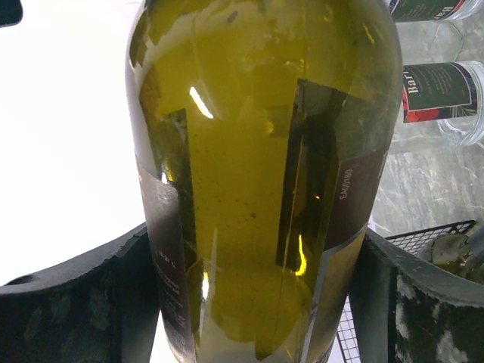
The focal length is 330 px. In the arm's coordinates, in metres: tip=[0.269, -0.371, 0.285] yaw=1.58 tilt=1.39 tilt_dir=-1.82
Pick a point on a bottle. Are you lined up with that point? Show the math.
Bottle: at (264, 79)
Going straight down, the gripper lands: right of the picture
Offset right in the picture ≈ 0.044 m, ignoring height (the point only appears left of the landing spot because of the viewpoint)
Offset up in the picture ≈ 0.080 m
Picture right, in the arm's axes = (cos(yaw), sin(yaw)) = (cos(1.58), sin(1.58)) = (-0.009, 1.000)
Picture up, in the arm's axes = (-sin(yaw), cos(yaw)) = (-1.000, -0.009)
Move = offset right * picture right + offset up * picture up = 0.044 * (-0.009, 1.000) + 0.080 * (-1.000, -0.009) = (-0.080, 0.043) m
Target = tip + move = (0.269, -0.371) + (-0.080, 0.043) = (0.189, -0.328) m
Length of the move = sqrt((-0.080)^2 + 0.043^2) = 0.091 m
Lined up (within 0.02 m)? 0.091 >= 0.02, so no
